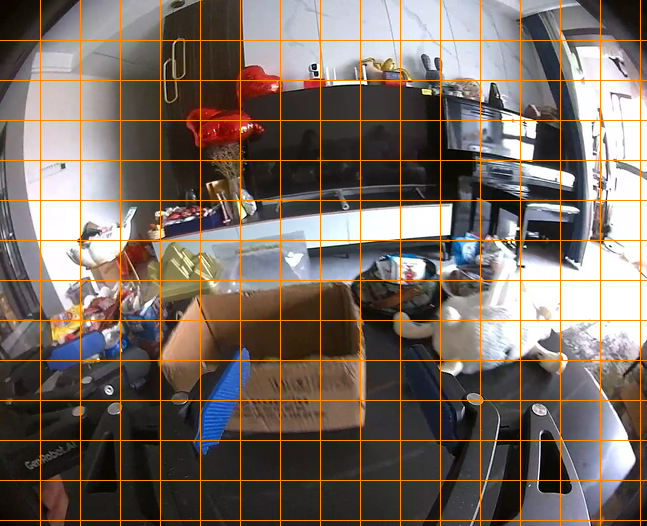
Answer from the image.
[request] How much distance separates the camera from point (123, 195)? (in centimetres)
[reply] I'd say 202.2 centimetres.
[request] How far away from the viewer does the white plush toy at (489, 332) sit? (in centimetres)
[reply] Its depth is about 30.7 centimetres.
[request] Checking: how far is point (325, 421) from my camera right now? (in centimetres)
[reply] Roughly 27.9 centimetres from the viewpoint.
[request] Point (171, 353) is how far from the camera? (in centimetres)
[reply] 25.1 centimetres.
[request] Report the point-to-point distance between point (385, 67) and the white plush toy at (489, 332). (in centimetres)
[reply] They're about 172.5 centimetres apart.
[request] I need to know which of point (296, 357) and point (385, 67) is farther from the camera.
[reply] It's point (385, 67).
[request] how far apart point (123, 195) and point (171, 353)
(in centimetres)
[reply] Close to 296.2 centimetres.
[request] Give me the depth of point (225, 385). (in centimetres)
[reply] Maybe 8.6 centimetres.
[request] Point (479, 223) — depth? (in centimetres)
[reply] Its depth is about 181.5 centimetres.
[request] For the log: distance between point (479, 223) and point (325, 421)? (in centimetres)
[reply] It's about 212.0 centimetres.
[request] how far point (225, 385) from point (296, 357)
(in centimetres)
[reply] It comes to 33.4 centimetres.
